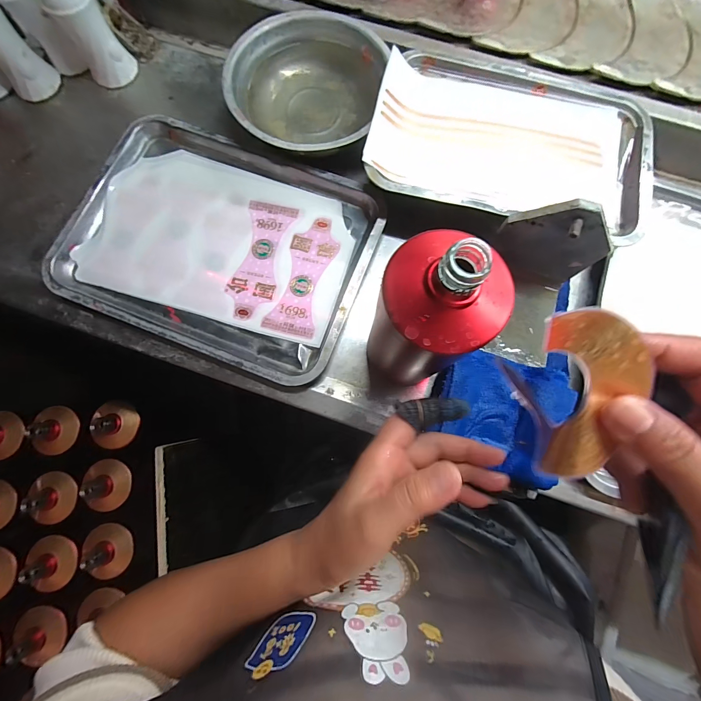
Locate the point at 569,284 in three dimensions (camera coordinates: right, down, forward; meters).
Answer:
(0.266, -0.080, 0.395)

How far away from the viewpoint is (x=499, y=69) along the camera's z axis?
386 millimetres

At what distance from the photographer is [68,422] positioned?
21.38 inches

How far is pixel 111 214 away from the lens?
39.1 cm

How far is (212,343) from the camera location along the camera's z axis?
0.358 metres

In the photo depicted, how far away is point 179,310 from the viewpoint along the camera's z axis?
382 mm

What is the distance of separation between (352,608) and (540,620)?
12.4cm

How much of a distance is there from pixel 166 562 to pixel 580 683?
17.76 inches

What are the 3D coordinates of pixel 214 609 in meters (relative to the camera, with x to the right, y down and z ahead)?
(-0.095, 0.181, 0.228)

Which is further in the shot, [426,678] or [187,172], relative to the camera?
[187,172]

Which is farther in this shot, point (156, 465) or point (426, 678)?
point (156, 465)

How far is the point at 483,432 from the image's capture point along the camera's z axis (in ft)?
1.080

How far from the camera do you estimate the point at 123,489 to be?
526 millimetres

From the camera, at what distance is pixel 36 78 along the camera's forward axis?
428 mm

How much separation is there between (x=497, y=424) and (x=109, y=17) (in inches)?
27.59

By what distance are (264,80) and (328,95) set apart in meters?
0.082

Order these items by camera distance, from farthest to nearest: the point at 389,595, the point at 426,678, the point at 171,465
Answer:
1. the point at 171,465
2. the point at 389,595
3. the point at 426,678

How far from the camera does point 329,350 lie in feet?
1.164

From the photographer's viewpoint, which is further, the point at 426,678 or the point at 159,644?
the point at 159,644

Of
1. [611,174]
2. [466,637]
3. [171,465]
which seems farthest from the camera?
[171,465]

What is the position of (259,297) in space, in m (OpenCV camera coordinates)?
(-0.107, -0.062, 0.381)

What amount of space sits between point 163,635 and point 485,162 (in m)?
0.525

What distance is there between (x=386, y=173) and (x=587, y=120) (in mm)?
253
